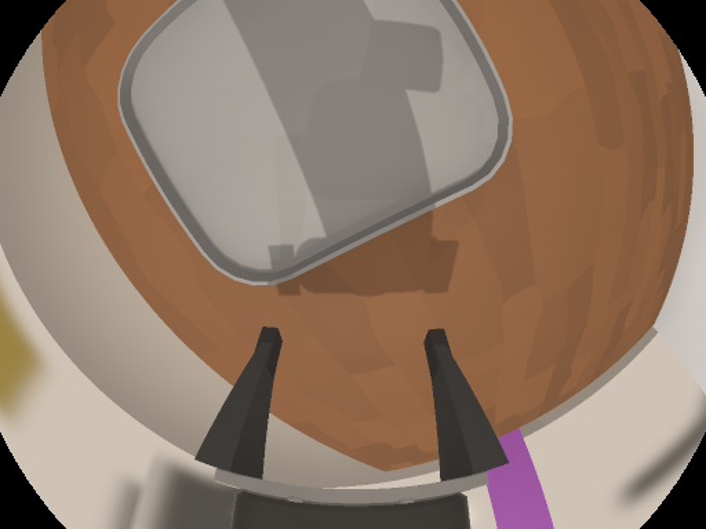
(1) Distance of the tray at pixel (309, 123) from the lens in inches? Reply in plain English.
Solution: The image puts the tray at pixel (309, 123) at a depth of 4.0 in.
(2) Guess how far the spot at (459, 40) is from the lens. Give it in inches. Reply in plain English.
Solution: The z-distance from the camera to the spot at (459, 40) is 3.0 in.
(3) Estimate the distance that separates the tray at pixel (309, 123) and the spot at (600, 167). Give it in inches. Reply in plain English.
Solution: Going straight from the tray at pixel (309, 123) to the spot at (600, 167) covers 8.3 in.
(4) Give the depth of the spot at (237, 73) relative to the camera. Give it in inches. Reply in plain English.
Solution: The spot at (237, 73) has a depth from the camera of 3.3 in.
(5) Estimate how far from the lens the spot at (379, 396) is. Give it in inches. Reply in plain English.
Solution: The spot at (379, 396) has a depth from the camera of 8.4 in.
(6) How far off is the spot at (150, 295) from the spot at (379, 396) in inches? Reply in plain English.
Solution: From the spot at (379, 396) to the spot at (150, 295) it is 9.0 in.
